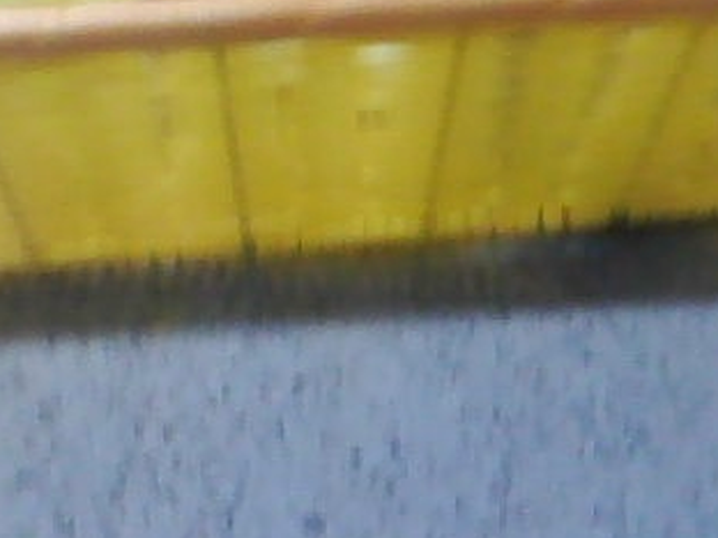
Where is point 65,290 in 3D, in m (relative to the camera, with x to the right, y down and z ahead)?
(-0.066, 0.005, 0.252)

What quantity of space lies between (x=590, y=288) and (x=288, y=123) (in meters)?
0.079

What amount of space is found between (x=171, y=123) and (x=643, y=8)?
8.5cm

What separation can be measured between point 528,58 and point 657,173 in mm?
50

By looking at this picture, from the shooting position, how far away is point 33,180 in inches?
8.75

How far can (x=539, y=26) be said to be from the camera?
193mm

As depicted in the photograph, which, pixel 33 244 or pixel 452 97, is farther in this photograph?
pixel 33 244

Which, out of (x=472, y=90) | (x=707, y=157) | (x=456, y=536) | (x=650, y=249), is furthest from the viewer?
(x=650, y=249)

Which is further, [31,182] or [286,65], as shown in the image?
[31,182]

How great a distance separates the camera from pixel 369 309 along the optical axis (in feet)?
0.795

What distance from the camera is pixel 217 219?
0.781 feet

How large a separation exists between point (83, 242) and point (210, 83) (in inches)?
2.37

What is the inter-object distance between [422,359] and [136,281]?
70mm

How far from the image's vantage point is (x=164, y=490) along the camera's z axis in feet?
0.648

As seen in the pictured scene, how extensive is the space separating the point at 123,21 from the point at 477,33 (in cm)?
5.9

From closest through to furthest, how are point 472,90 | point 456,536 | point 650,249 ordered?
point 456,536 → point 472,90 → point 650,249

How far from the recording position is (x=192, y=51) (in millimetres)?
193

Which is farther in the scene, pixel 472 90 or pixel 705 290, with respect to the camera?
pixel 705 290

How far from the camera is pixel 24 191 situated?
8.90 inches

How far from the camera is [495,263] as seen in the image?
0.837ft

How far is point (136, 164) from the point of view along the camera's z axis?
219 mm

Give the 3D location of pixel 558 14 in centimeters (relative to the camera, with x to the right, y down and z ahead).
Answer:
(3.3, -4.2, 19.1)

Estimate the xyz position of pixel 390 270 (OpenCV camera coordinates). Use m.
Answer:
(0.007, 0.000, 0.255)
